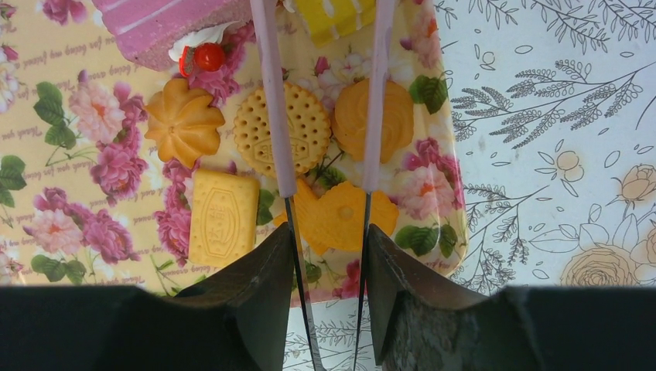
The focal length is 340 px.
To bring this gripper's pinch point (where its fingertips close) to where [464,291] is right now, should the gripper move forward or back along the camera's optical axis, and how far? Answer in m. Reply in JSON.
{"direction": "back", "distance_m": 0.074}

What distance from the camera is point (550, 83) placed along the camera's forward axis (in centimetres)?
16.2

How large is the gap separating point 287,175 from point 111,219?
12.3 cm

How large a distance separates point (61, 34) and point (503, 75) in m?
0.23

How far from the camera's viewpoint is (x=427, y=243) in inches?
7.30

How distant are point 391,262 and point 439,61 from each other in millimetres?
100

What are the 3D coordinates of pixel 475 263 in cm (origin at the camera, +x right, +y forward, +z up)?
(8.2, 18.9, -4.2)

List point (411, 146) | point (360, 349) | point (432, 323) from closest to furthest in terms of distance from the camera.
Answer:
point (432, 323)
point (411, 146)
point (360, 349)

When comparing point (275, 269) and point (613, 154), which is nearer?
point (275, 269)

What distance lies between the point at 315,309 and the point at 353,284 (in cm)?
3.7

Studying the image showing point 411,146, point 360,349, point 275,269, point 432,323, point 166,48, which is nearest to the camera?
point 432,323

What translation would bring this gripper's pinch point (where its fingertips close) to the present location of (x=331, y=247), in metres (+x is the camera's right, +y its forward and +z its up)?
(0.001, 0.023, -0.012)

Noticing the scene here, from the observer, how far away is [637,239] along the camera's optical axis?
0.18 m

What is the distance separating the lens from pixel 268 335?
8.2 cm

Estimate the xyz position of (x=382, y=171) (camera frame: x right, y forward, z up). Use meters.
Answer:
(0.027, 0.177, 0.009)

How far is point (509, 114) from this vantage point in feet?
0.55

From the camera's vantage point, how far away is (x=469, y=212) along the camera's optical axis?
18.2 cm

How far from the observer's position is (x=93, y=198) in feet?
0.64

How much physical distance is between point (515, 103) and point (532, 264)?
8.9 centimetres

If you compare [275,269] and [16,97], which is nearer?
[275,269]

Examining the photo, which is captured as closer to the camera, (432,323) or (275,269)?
(432,323)

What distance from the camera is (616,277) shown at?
183 millimetres

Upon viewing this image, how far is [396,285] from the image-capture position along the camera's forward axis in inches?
3.13

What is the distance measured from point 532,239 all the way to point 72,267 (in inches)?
10.84

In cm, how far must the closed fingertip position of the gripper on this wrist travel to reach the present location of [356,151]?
4.2

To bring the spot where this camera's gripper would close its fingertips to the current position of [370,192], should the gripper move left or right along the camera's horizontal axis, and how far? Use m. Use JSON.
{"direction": "right", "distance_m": 0.020}

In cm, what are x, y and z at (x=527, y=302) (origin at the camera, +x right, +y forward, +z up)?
(2.0, 3.3, -1.1)
